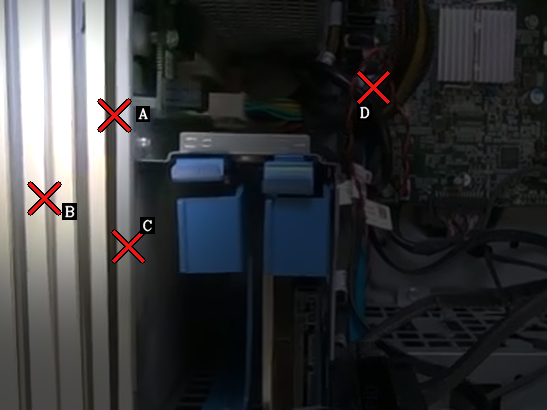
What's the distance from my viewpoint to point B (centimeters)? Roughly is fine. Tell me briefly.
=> It's roughly 36 cm from the lens.
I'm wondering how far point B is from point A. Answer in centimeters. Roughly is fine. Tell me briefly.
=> They're about 20 cm apart.
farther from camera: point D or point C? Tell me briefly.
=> I think point D.
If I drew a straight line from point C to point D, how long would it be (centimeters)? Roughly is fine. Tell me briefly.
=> Just about 14 cm.
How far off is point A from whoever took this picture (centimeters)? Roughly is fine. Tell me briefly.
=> 19 cm, roughly.
